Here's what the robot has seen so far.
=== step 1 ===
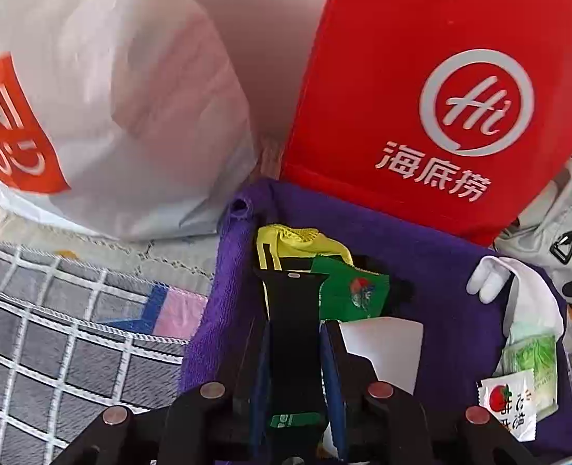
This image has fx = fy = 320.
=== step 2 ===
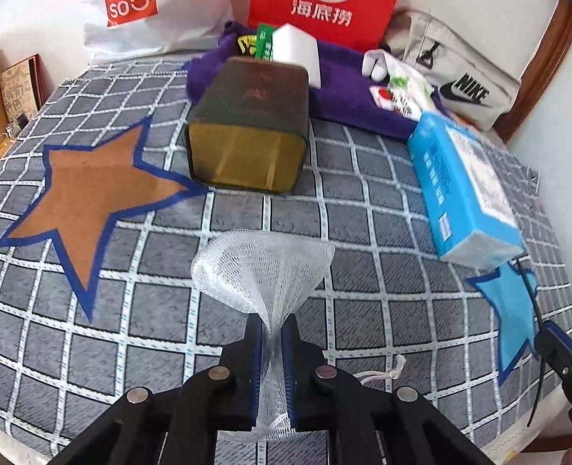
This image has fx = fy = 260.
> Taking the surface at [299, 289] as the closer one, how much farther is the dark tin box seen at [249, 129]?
2.5 centimetres.
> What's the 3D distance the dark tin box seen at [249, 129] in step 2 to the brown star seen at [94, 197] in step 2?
13.4 centimetres.
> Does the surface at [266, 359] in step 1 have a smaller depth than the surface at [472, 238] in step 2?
Yes.
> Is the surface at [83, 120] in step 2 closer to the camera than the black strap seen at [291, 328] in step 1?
No.
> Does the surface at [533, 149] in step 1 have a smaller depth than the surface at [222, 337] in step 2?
No.
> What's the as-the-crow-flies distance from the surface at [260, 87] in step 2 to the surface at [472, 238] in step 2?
19.9 centimetres.
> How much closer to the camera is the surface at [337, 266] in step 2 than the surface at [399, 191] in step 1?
6.3 centimetres.
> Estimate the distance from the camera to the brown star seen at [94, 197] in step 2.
16.8 centimetres.
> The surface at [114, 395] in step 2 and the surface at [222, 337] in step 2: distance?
7.9 centimetres.
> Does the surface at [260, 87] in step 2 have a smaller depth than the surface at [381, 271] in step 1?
Yes.
